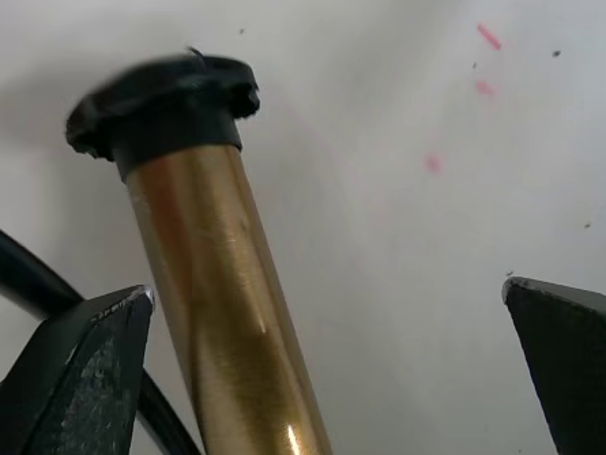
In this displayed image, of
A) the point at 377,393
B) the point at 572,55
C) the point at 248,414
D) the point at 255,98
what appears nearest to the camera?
the point at 248,414

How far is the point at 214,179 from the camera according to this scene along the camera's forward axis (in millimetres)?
118

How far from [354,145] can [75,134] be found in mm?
84

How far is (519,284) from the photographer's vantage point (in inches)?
4.01

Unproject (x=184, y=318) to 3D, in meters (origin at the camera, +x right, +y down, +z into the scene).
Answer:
(-0.026, 0.020, 0.115)

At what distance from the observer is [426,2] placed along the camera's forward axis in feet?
0.616

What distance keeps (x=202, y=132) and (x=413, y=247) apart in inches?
3.35

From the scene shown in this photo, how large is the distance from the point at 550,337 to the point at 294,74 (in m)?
0.112

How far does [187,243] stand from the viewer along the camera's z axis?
0.115 metres

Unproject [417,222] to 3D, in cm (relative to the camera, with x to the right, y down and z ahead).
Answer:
(3.7, -0.1, 17.6)

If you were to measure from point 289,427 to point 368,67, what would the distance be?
11.8 cm

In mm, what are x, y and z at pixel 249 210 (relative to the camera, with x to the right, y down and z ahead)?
(-13, -4, 123)

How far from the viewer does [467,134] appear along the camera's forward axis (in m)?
0.187

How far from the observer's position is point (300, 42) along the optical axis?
0.171 m

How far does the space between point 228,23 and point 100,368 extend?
0.122 metres

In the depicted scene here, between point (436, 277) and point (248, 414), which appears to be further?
point (436, 277)

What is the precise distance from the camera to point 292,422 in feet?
0.368

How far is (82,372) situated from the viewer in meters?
0.067

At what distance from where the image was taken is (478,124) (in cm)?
18.8

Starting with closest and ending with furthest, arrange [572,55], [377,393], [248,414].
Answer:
1. [248,414]
2. [377,393]
3. [572,55]

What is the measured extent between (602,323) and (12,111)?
0.479 ft

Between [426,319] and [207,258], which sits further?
[426,319]
